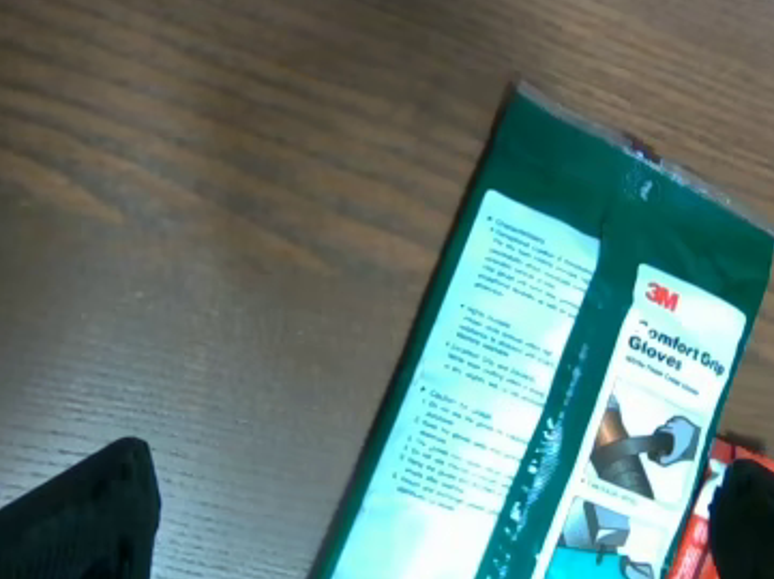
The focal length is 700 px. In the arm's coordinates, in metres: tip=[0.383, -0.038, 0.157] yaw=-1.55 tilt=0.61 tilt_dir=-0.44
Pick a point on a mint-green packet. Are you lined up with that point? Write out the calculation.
Mint-green packet: pixel (517, 507)
Where the gripper would land if lowered vertically: (290, 376)
Error right in the image ≈ 0.082 m
Error up in the image ≈ -0.048 m
Image right, in the arm's axes = (cos(yaw), sin(yaw)) = (cos(-1.55), sin(-1.55)) = (0.021, -1.000)
Image up, in the arm's axes = (-sin(yaw), cos(yaw)) = (1.000, 0.021)
Move = error right · image right + error up · image up = 0.082 · (0.021, -1.000) + (-0.048) · (1.000, 0.021) = (-0.046, -0.083) m
Target = tip + move = (0.383, -0.038) + (-0.046, -0.083) = (0.337, -0.121) m
Length of the move = √((-0.046)² + (-0.083)²) = 0.095 m
Lined up (within 0.02 m)? 0.095 ≥ 0.02, so no
